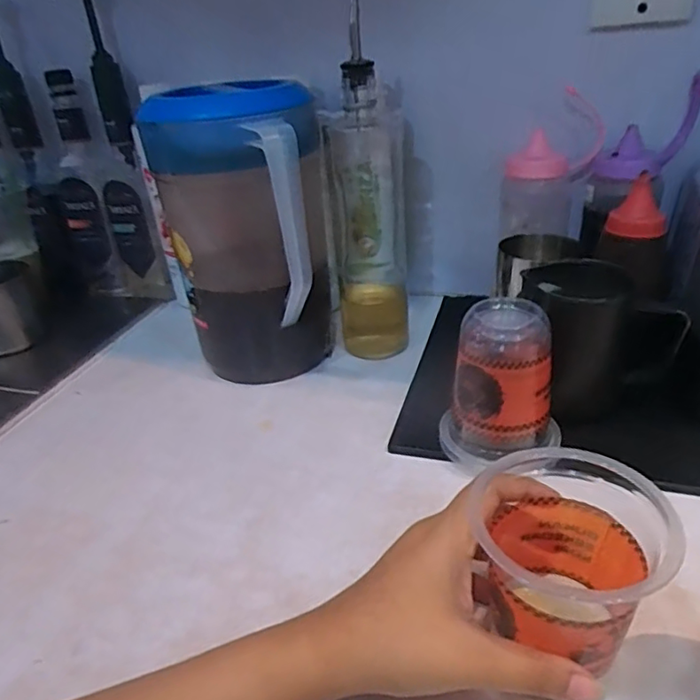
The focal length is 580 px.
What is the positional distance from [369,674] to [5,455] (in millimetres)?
408

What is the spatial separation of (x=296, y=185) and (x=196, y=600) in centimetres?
30.5

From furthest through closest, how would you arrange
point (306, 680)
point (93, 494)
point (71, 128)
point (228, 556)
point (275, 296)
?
1. point (71, 128)
2. point (275, 296)
3. point (93, 494)
4. point (228, 556)
5. point (306, 680)

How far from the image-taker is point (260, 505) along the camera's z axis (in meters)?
0.433

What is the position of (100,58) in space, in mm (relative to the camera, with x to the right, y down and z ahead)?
(-294, -344, 681)

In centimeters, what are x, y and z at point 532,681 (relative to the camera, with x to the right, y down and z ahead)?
(8.1, 14.8, 25.7)

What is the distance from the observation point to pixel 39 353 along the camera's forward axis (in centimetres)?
69.3

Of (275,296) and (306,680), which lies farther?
(275,296)

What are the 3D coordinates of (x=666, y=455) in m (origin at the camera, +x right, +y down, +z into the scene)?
(0.259, 0.086, 0.471)

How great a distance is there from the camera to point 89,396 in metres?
0.584

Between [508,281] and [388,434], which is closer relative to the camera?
[388,434]

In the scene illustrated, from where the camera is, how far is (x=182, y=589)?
0.373 m

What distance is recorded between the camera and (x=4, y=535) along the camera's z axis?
42.2 centimetres

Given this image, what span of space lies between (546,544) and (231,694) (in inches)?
7.19

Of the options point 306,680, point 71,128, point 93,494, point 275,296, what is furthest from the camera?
point 71,128

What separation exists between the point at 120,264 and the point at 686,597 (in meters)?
0.737

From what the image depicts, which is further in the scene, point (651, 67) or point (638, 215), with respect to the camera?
point (651, 67)

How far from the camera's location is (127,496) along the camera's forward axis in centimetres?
44.7

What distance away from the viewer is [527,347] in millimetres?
408

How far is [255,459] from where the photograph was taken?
0.475 meters

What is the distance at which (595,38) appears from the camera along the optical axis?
54.7 centimetres

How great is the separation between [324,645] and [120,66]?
2.265 ft

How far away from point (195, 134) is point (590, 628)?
0.415m
